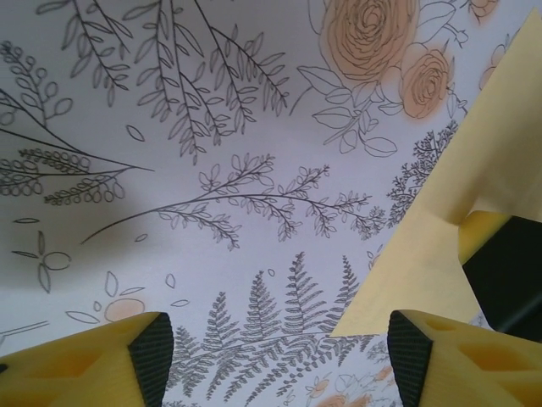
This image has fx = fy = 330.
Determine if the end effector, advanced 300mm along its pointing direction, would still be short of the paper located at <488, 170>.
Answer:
no
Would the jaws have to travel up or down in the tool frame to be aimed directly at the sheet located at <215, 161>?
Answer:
up
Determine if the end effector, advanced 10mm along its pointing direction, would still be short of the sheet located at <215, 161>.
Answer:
yes
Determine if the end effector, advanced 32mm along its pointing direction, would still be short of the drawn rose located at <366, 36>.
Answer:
yes
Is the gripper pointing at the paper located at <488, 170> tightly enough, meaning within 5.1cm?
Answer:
no
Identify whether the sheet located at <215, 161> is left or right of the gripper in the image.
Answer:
left
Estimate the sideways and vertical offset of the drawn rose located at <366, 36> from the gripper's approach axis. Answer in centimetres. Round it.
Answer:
3cm right and 7cm up
